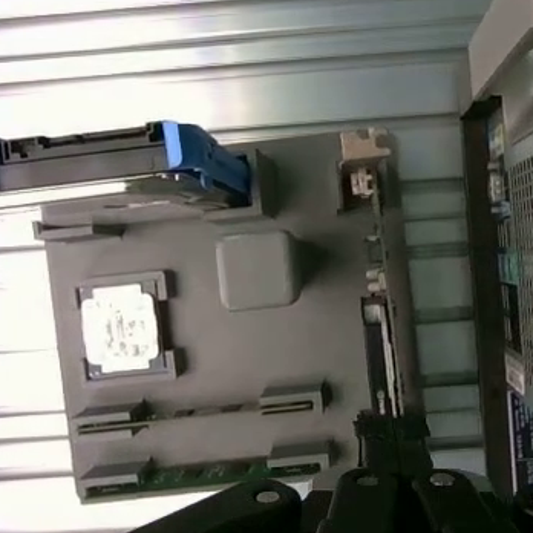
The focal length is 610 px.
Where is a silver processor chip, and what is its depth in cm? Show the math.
Position in the image: (120, 326)
Edges: (114, 287), (126, 372)
Size in pixels = √((126 - 114)² + (372 - 287)²) = 86 px
Actual size ≈ 5.0 cm
Distance from the camera = focal length · actual size / size in pixels = 610 · 5.0 / 86 = 35.5 cm
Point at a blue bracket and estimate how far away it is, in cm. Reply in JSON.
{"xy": [195, 150], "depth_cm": 21.3}
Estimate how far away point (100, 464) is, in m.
0.36
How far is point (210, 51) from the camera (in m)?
0.37
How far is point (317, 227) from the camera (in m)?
0.36
